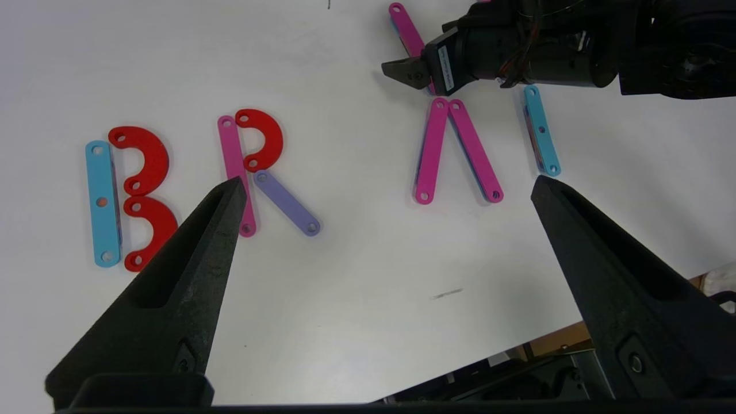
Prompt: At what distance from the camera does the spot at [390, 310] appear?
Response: Roughly 37.7 cm

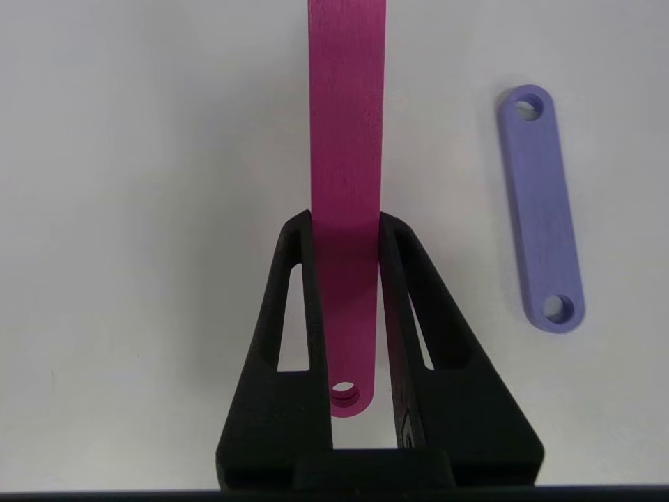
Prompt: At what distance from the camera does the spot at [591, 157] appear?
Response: Roughly 16.9 cm

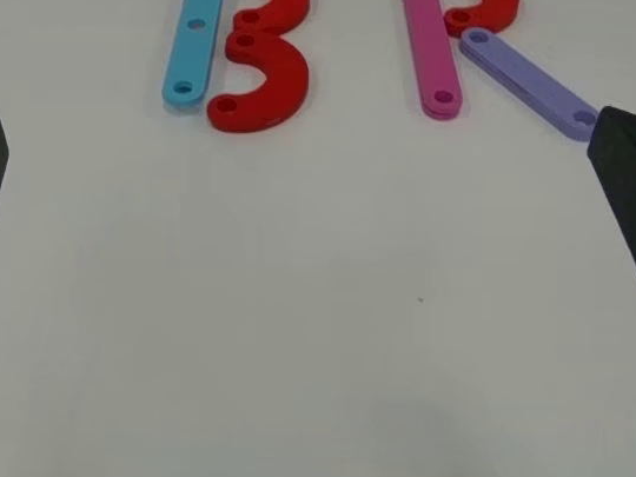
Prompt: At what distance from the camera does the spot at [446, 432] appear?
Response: Roughly 26.0 cm

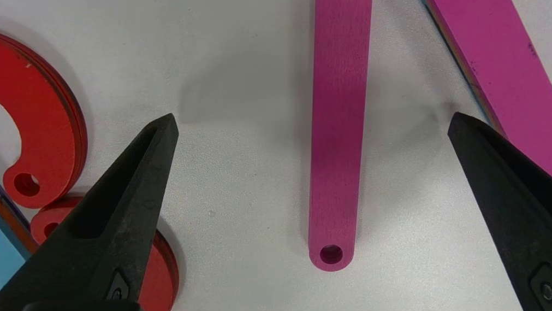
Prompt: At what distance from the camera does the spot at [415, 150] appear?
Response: Roughly 13.1 cm

